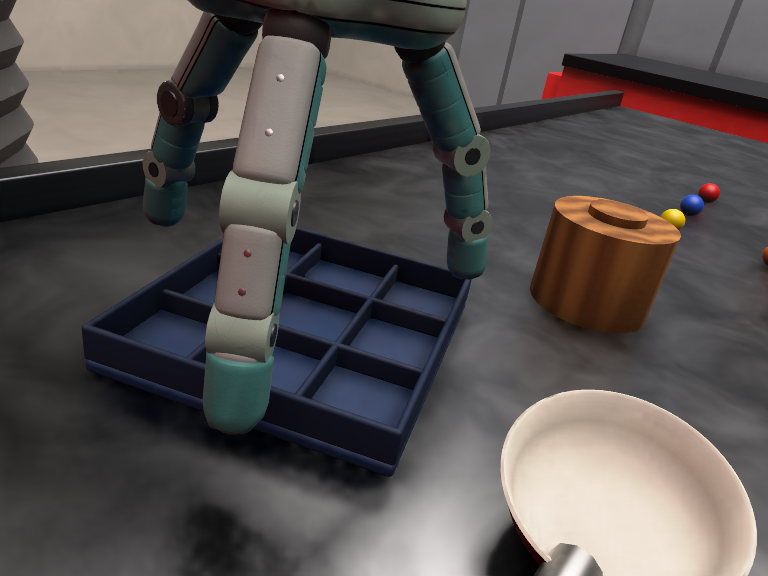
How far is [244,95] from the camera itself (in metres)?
4.614

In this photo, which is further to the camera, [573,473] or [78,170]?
[78,170]

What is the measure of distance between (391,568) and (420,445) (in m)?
0.056

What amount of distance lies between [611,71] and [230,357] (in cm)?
155.9

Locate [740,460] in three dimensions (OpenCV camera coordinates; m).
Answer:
(0.150, 0.073, 0.253)

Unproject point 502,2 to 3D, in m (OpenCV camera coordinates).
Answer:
(0.418, -1.007, 2.112)

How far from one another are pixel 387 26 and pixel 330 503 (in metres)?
0.150

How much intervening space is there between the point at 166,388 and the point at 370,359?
0.081 m

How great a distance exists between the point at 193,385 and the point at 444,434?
0.099m

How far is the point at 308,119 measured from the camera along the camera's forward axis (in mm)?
159

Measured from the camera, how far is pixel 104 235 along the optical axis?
34.5cm

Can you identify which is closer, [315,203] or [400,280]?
[400,280]

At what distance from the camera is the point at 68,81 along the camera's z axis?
416.0 centimetres

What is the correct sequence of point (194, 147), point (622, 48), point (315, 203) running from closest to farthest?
point (194, 147) → point (315, 203) → point (622, 48)

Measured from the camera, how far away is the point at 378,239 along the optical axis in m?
0.401

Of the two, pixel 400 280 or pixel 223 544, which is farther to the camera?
pixel 400 280

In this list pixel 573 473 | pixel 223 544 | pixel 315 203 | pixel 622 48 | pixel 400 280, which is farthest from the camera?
pixel 622 48

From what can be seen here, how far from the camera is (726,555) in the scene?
0.179 m

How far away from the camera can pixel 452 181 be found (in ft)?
0.820

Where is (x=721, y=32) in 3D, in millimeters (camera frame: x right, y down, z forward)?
(982, -743, 1743)

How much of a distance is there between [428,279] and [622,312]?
0.108 m

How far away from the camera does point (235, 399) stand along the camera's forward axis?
16.1cm

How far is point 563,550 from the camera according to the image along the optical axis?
169 millimetres
